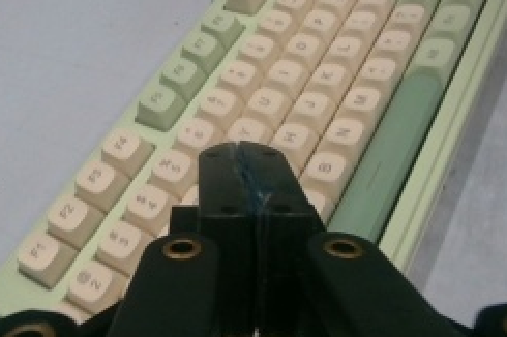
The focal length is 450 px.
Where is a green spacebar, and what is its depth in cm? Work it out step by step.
Location: (369, 197)
Opposite edges: (369, 147), (410, 167)
Size in pixels = √((410 - 369)² + (167 - 147)²) = 46 px
True size ≈ 1.7 cm
Depth = focal length × true size / size in pixels = 450 × 1.7 / 46 = 16.6 cm
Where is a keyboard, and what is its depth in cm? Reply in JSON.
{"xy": [330, 60], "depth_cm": 20.6}
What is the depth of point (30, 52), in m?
0.33
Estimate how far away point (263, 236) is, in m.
0.09
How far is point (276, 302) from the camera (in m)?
0.09
